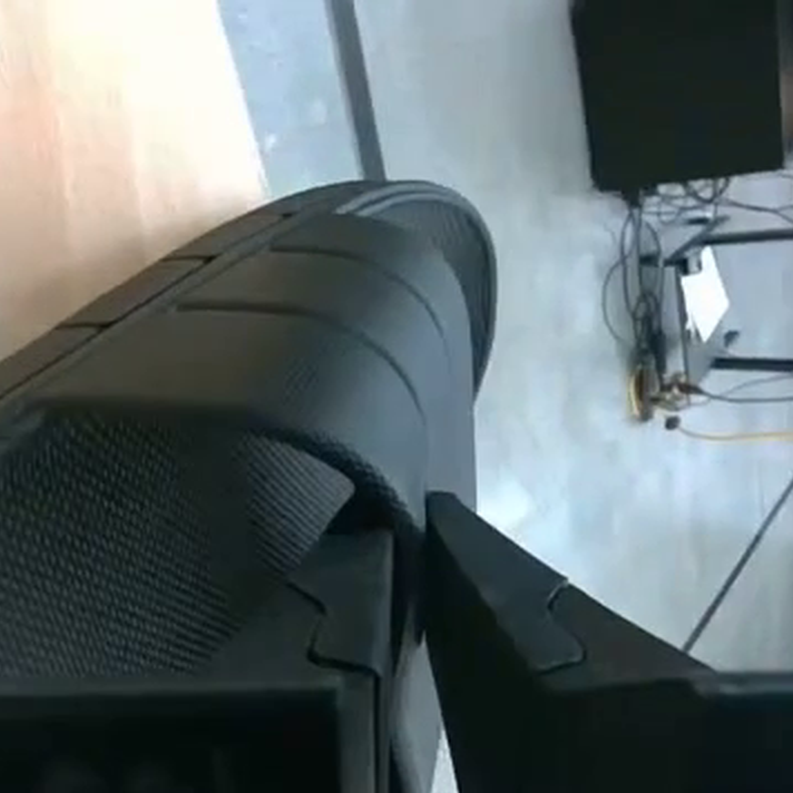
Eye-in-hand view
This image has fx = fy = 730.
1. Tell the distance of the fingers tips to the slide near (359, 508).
0.016 m
